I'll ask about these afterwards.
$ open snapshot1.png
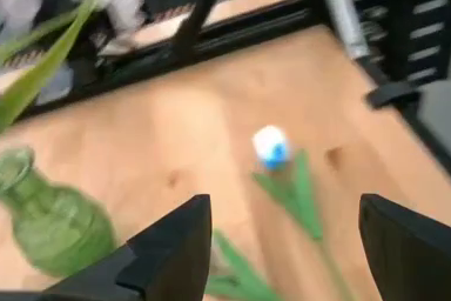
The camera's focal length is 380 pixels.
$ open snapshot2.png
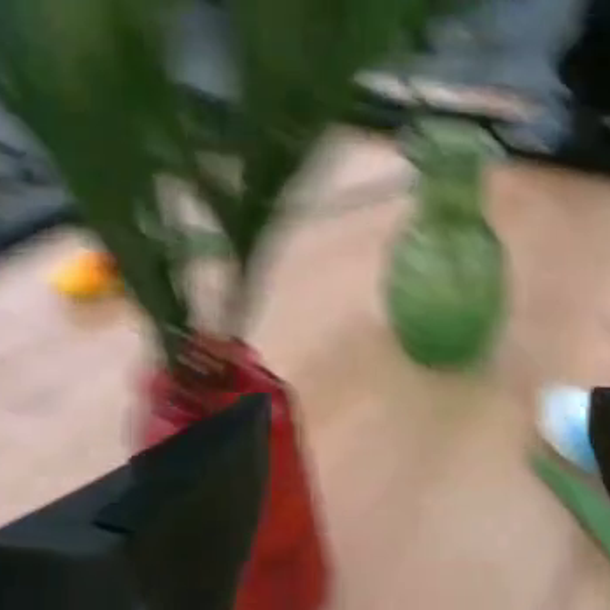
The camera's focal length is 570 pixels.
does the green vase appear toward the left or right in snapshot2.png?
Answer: right
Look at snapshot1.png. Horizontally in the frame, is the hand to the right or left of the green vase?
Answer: right
